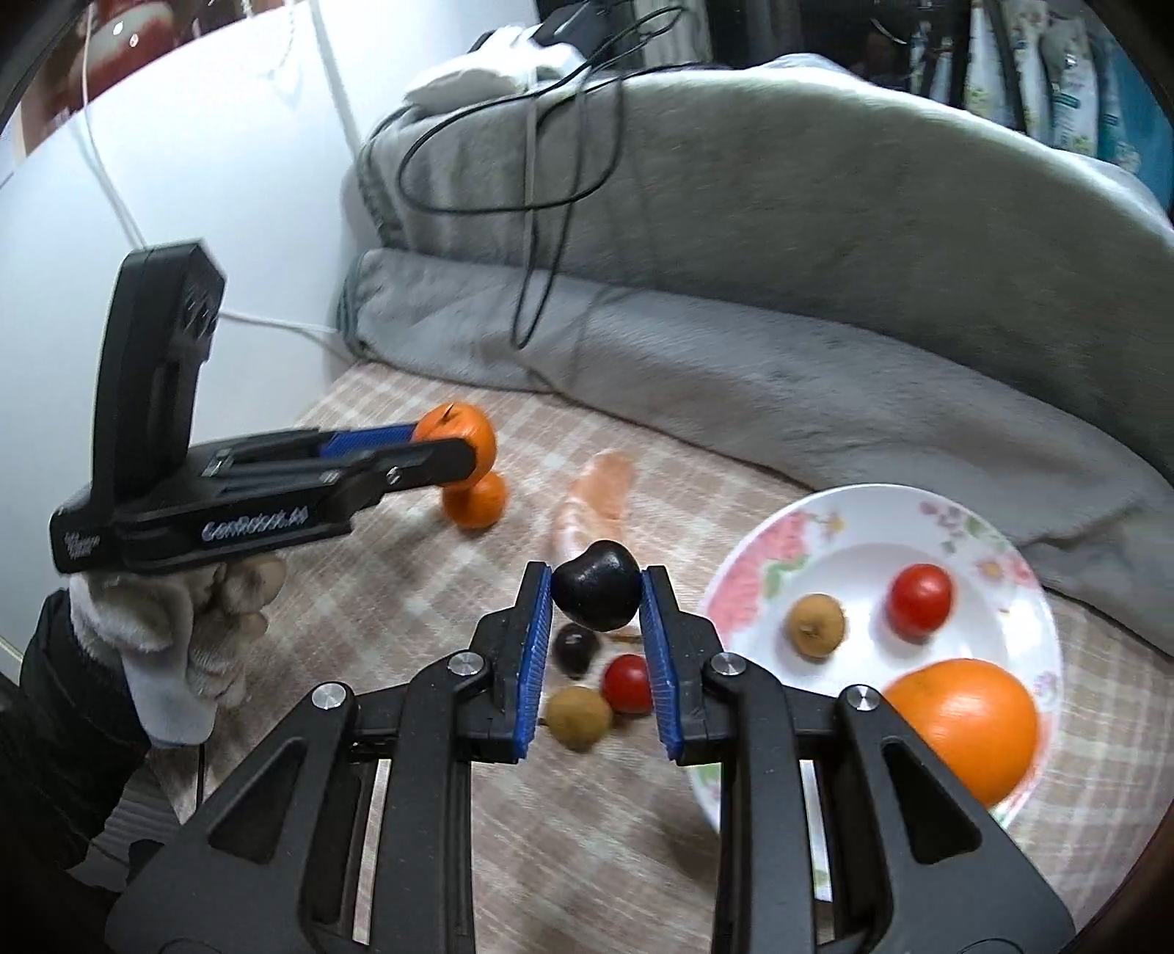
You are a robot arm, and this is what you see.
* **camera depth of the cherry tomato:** 14 centimetres.
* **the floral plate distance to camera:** 17 centimetres.
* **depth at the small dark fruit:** 12 centimetres.
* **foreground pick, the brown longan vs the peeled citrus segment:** The brown longan.
